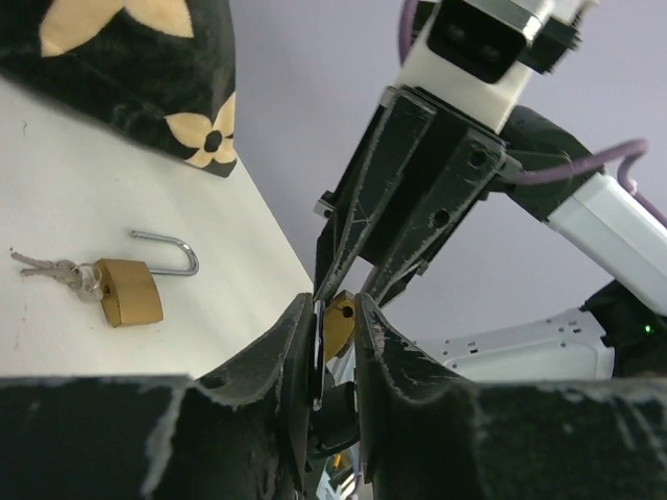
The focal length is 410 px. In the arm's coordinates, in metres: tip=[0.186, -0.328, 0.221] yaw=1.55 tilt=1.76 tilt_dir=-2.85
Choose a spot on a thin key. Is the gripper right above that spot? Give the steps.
Thin key: at (316, 359)
Spot straight below the gripper: left of the picture
Offset right in the picture: about 0.003 m
Offset up in the picture: about -0.021 m
Picture right, in the arm's axes = (cos(yaw), sin(yaw)) = (cos(1.55), sin(1.55)) = (0.021, 1.000)
Picture up, in the arm's axes = (-sin(yaw), cos(yaw)) = (-1.000, 0.021)
Move = offset right * picture right + offset up * picture up = 0.003 * (0.021, 1.000) + (-0.021) * (-1.000, 0.021) = (0.021, 0.003) m
New position = tip + move = (0.186, -0.328) + (0.021, 0.003) = (0.207, -0.325) m
Length of the move = sqrt(0.021^2 + 0.003^2) = 0.021 m
Lined up (within 0.02 m)? 0.021 >= 0.02, so no
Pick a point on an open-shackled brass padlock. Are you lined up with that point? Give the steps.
Open-shackled brass padlock: at (130, 294)
Spot straight below the gripper: left of the picture
Offset right in the picture: about -0.004 m
Offset up in the picture: about 0.145 m
Picture right, in the arm's axes = (cos(yaw), sin(yaw)) = (cos(1.55), sin(1.55)) = (0.021, 1.000)
Picture up, in the arm's axes = (-sin(yaw), cos(yaw)) = (-1.000, 0.021)
Move = offset right * picture right + offset up * picture up = -0.004 * (0.021, 1.000) + 0.145 * (-1.000, 0.021) = (-0.145, -0.001) m
New position = tip + move = (0.186, -0.328) + (-0.145, -0.001) = (0.041, -0.329) m
Length of the move = sqrt((-0.145)^2 + (-0.001)^2) = 0.145 m
Lined up (within 0.02 m)? 0.145 >= 0.02, so no
